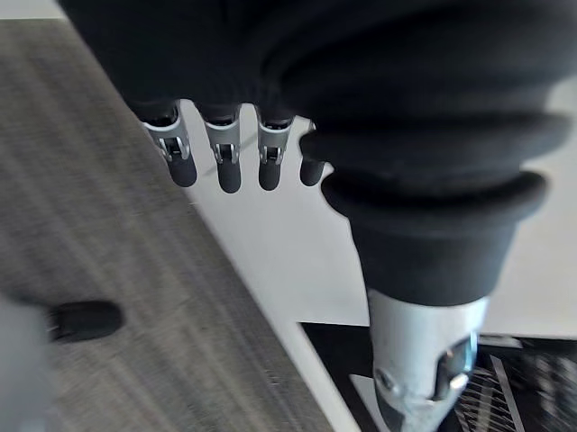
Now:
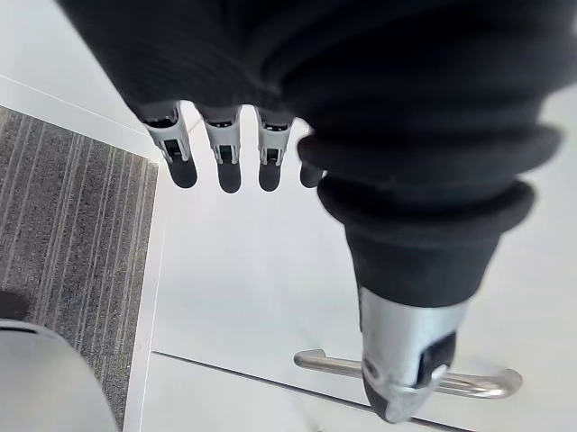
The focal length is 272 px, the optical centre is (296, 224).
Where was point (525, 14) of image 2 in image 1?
on the gripper
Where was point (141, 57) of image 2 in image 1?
on the gripper
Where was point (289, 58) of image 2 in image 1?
on the gripper
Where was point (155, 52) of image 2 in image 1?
on the gripper
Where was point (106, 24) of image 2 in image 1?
on the gripper
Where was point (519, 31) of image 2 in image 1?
on the gripper
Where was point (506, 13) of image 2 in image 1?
on the gripper
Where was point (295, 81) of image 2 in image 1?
on the gripper
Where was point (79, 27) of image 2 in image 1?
on the gripper
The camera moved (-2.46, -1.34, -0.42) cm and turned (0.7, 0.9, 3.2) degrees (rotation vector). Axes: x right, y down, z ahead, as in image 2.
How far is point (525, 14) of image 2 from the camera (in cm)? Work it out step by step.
Match in image 1: it moves with the camera, so can't triangulate
Estimated depth ≈ 4.0 cm
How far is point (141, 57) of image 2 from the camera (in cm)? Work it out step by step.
Match in image 1: it moves with the camera, so can't triangulate
Estimated depth ≈ 6.3 cm
